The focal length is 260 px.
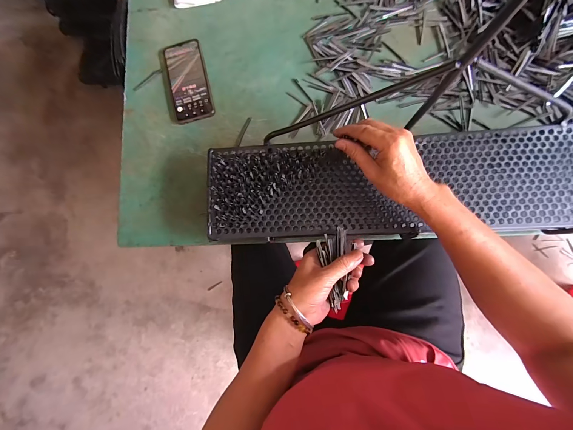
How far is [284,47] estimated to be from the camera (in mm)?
499

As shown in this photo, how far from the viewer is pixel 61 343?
3.861ft

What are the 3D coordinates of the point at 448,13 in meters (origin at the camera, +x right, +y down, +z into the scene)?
(0.294, -0.366, 0.471)

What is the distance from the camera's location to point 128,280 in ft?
3.82

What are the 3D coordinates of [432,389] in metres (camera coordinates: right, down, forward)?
(0.132, 0.158, 0.235)

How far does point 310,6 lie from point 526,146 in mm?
448

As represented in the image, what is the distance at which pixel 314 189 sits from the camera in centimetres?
38.7

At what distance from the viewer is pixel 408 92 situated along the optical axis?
0.46 m

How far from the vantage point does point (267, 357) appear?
0.998ft

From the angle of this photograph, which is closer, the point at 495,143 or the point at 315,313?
the point at 315,313

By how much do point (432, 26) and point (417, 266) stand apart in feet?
1.43

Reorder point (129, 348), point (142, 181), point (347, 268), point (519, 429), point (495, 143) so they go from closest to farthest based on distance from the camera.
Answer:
point (519, 429) → point (347, 268) → point (495, 143) → point (142, 181) → point (129, 348)

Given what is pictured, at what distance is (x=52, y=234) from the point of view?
1191 millimetres

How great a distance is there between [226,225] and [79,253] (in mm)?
1145

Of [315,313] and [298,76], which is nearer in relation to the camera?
[315,313]

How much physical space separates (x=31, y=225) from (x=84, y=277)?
0.35 metres

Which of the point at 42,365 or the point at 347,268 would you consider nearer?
the point at 347,268

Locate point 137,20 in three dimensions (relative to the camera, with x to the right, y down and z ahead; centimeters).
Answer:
(-31.0, -40.3, 53.8)

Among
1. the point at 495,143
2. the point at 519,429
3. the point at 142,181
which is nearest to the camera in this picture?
the point at 519,429

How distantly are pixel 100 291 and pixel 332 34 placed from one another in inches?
52.23

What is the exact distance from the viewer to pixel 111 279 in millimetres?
1151

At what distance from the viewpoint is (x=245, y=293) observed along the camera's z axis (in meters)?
0.54

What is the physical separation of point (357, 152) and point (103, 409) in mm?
1438
